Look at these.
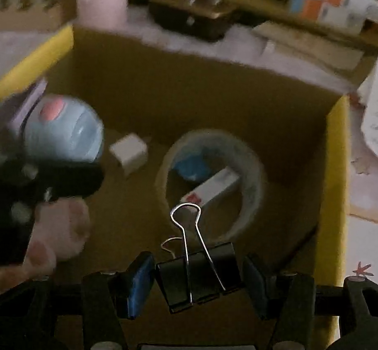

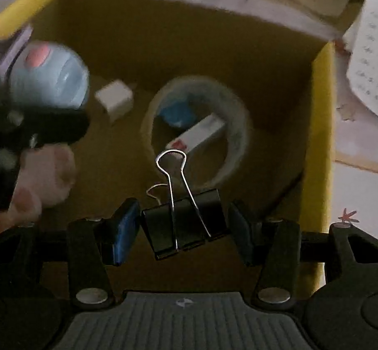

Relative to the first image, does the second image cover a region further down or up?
down
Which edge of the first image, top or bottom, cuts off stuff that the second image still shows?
bottom
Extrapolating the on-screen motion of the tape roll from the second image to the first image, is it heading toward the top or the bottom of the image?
the bottom
